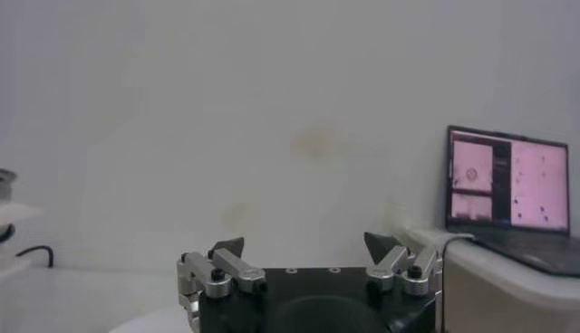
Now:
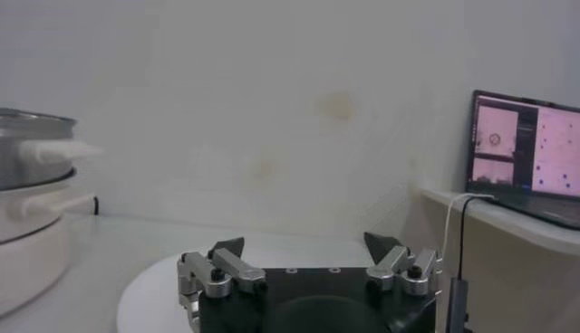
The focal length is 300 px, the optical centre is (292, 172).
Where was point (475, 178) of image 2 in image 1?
[454, 214]
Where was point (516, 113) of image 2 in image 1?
[490, 147]
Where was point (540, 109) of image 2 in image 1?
[513, 142]
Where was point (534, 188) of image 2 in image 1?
[513, 223]
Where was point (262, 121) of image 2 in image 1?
[234, 162]
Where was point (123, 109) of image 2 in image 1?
[85, 153]
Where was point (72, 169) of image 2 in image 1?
[10, 227]
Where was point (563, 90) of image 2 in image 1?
[533, 124]
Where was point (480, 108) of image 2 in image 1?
[455, 143]
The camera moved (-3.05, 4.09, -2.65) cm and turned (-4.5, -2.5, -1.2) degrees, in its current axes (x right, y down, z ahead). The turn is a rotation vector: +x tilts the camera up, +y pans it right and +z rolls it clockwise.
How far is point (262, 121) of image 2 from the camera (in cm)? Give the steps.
Match in image 1: (234, 162)
Lens distortion: small
With the camera's turn undone = (234, 162) rotated by (4.5, 2.5, 1.2) degrees = (248, 137)
Disparity in y = 137 - 121 = 16 px
Pixels from centre = 137 - 172 = -35 px
Depth = (focal length · move down - pixels from centre · move ahead) / disparity = (300 · 4.09 - (-35) · (-2.65)) / 16 = (1227 - 92.75) / 16 = 1134.25 / 16 = 70.9 cm
